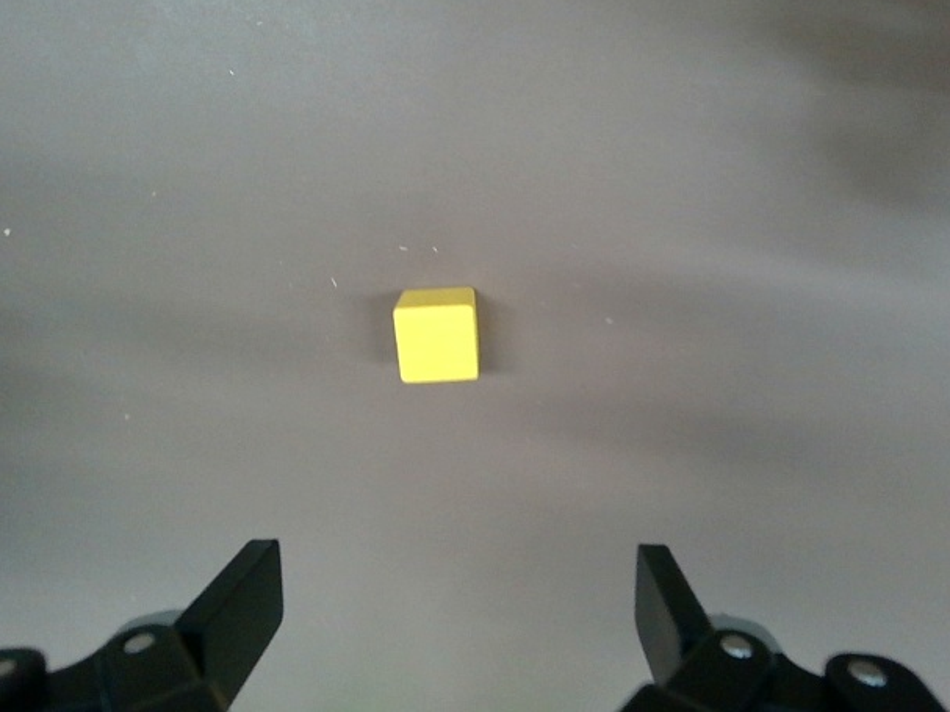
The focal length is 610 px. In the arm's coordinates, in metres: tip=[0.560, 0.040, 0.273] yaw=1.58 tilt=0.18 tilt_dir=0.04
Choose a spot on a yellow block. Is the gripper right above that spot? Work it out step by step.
Yellow block: pixel (432, 320)
Going straight down, the gripper lands at: (482, 311)
Offset right in the picture ≈ -0.030 m
Offset up in the picture ≈ 0.008 m
Picture right, in the arm's axes = (cos(yaw), sin(yaw)) = (cos(1.58), sin(1.58)) = (-0.009, 1.000)
Picture up, in the arm's axes = (-sin(yaw), cos(yaw)) = (-1.000, -0.009)
Move = offset right · picture right + offset up · picture up = -0.030 · (-0.009, 1.000) + 0.008 · (-1.000, -0.009) = (-0.008, -0.030) m
Goal = tip + move = (0.560, 0.040) + (-0.008, -0.030) = (0.552, 0.010) m
Length of the move = √((-0.008)² + (-0.030)²) = 0.031 m
Lined up (within 0.02 m)? 0.031 ≥ 0.02, so no
